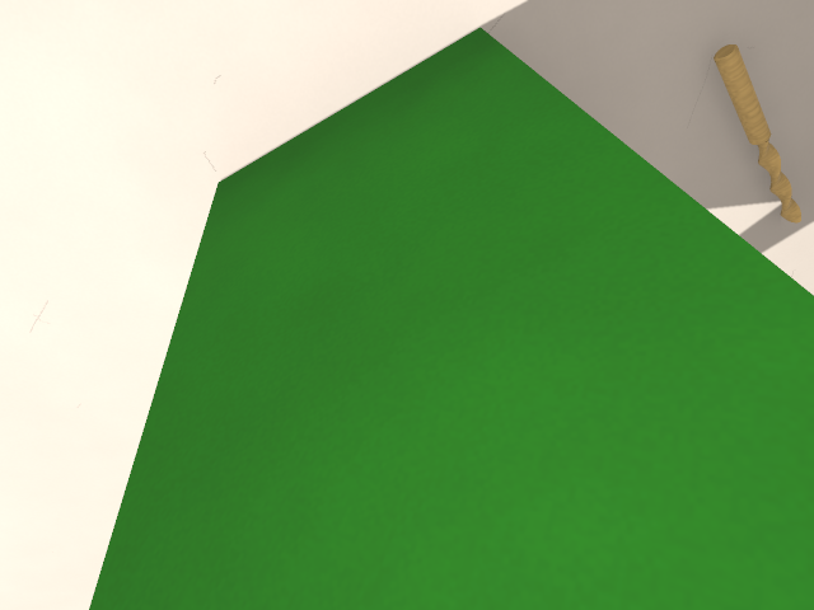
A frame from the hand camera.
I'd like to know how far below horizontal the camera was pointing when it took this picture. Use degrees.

49 degrees

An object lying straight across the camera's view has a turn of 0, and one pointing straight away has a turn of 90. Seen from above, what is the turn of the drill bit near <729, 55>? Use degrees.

47 degrees

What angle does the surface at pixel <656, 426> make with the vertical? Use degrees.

0 degrees

